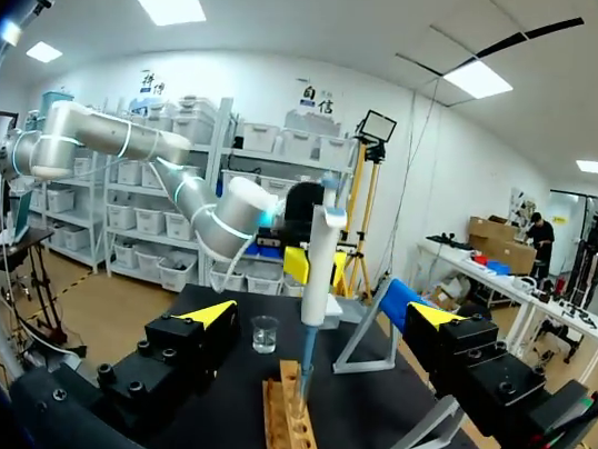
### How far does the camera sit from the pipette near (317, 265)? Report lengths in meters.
about 0.21 m

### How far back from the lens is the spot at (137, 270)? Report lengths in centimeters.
about 192 cm

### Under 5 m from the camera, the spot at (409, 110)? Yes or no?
yes

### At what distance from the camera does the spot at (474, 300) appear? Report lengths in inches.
about 97 in

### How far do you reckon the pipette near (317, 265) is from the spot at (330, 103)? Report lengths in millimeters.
about 2522 mm

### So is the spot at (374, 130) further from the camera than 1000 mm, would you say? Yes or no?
yes

